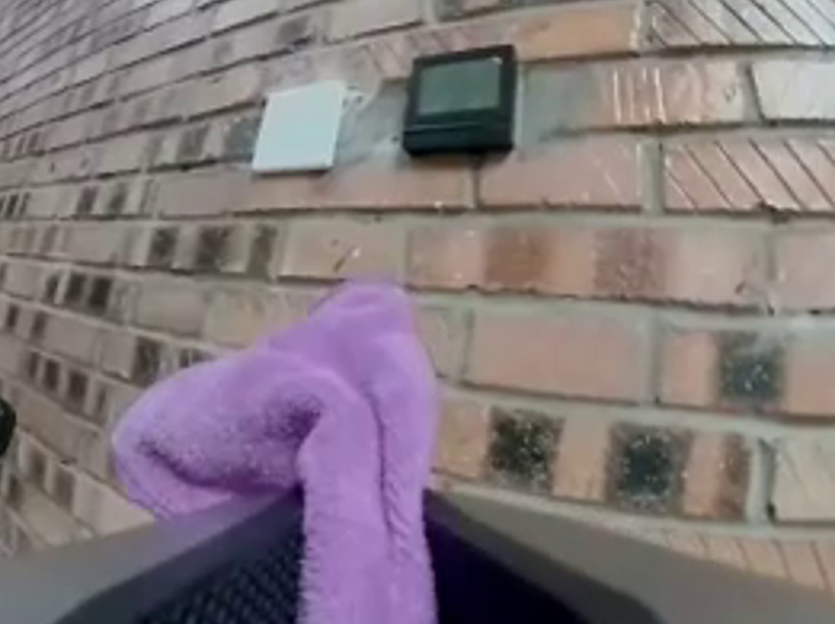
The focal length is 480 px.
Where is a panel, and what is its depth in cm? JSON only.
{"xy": [465, 104], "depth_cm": 36.1}
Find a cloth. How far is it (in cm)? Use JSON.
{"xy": [295, 408], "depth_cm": 10.7}
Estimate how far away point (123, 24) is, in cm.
73.2
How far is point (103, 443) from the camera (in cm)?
48.5
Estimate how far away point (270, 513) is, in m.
0.091
